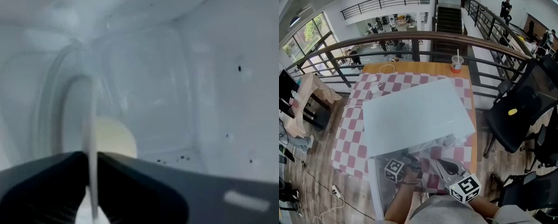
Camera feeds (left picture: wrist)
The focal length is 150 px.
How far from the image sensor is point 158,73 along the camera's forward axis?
32.2 centimetres

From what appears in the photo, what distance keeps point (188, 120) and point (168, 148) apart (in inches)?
2.98

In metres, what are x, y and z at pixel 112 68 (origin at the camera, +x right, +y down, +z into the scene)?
(-0.053, -0.090, 0.309)

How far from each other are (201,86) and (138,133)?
0.539ft

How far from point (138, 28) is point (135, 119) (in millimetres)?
194

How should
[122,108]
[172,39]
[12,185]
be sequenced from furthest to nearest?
[122,108] → [172,39] → [12,185]

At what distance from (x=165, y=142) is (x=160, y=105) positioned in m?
0.088

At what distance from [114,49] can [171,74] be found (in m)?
0.129

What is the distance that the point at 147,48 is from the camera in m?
0.301

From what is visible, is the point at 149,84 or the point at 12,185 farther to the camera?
the point at 149,84

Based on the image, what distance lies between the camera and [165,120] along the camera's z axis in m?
0.357

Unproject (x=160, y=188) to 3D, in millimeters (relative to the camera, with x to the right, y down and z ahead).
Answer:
(10, 33, 67)

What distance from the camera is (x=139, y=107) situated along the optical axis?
13.54 inches

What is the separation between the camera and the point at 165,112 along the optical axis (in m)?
0.351

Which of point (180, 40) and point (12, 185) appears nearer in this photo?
point (12, 185)

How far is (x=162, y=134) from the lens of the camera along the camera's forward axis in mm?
365

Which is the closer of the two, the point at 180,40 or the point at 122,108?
the point at 180,40

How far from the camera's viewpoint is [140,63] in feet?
1.025

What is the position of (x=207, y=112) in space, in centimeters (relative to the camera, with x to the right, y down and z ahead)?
(13.6, 0.3, 31.8)

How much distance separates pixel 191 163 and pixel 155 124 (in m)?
0.110

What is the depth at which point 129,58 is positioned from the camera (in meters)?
0.306

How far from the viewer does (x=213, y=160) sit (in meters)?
0.315

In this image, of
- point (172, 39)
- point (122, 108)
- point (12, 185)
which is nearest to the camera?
point (12, 185)
